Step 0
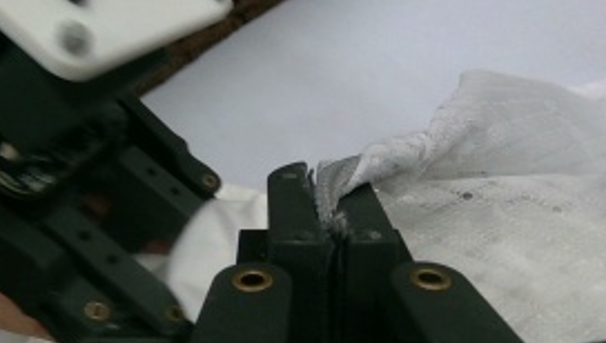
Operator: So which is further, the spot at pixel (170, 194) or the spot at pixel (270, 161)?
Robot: spot at pixel (270, 161)
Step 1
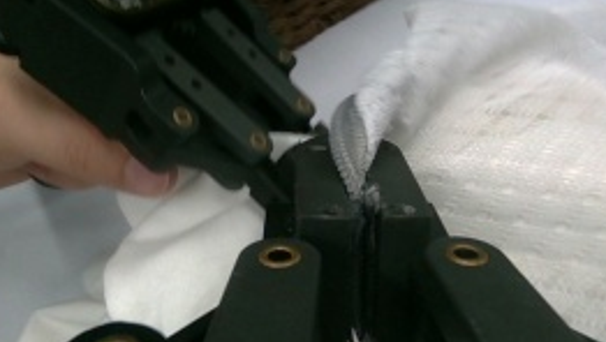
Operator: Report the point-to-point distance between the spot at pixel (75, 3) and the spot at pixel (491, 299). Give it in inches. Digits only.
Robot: 5
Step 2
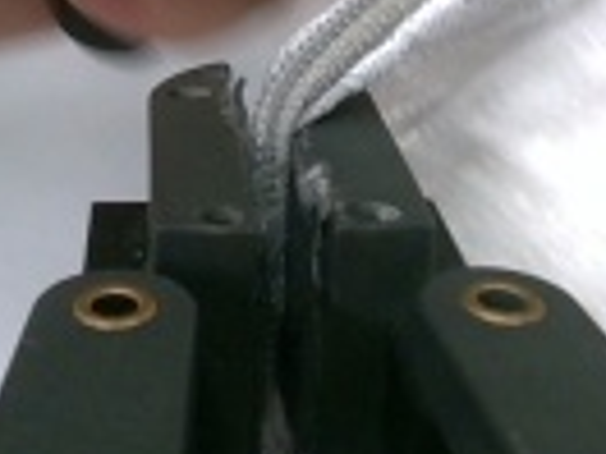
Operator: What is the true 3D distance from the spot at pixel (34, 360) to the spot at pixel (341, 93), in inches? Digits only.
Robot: 2
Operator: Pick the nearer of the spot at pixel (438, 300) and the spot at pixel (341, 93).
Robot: spot at pixel (438, 300)
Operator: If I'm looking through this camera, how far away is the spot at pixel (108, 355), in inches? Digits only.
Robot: 3
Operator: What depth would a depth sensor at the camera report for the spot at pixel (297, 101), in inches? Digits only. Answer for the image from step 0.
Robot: 12
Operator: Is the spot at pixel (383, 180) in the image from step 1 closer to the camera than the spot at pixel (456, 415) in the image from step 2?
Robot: no
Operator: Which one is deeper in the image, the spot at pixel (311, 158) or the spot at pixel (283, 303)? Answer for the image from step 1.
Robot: spot at pixel (311, 158)
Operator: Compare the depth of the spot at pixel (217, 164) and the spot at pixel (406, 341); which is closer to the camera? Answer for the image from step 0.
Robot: spot at pixel (406, 341)
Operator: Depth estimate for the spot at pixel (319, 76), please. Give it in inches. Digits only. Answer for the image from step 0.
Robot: 13
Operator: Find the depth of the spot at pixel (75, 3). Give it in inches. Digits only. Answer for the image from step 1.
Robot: 5
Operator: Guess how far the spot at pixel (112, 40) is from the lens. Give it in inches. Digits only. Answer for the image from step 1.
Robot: 5
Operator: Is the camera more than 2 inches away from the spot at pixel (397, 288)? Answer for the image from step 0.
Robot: yes
